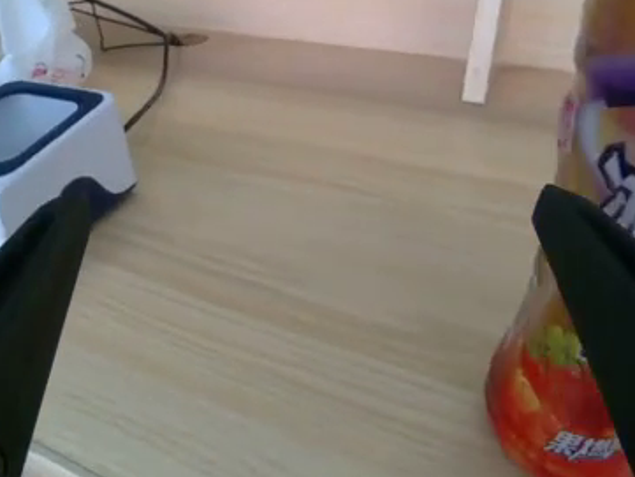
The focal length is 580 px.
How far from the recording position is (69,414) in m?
0.252

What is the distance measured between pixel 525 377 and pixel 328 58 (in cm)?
44.4

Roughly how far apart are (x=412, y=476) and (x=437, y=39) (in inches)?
17.67

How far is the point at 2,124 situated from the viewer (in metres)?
0.329

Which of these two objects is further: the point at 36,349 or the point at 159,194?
the point at 159,194

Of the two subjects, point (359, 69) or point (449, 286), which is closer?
point (449, 286)

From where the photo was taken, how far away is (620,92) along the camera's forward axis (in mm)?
132

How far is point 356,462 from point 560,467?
0.074m

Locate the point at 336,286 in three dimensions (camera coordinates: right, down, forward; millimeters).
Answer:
(10, 25, 311)

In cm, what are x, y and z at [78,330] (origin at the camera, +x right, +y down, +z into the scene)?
(-12.4, 4.7, 29.1)

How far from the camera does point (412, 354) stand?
0.274 meters

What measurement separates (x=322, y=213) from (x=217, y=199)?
7.3 cm

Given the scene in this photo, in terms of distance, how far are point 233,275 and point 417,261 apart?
0.103 m

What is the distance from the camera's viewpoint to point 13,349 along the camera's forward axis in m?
0.083

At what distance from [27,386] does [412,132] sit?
388 mm

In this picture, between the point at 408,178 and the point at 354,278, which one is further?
the point at 408,178

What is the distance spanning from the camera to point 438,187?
383 millimetres

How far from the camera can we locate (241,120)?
0.472 m

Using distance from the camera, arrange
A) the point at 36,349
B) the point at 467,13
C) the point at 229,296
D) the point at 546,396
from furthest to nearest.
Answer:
the point at 467,13, the point at 229,296, the point at 546,396, the point at 36,349

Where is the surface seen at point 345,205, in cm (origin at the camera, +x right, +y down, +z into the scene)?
(1.7, -2.2, 37.1)

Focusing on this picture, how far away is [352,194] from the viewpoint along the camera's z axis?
379 millimetres

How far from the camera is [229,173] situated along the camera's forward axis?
405mm

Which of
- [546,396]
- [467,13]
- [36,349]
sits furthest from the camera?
[467,13]
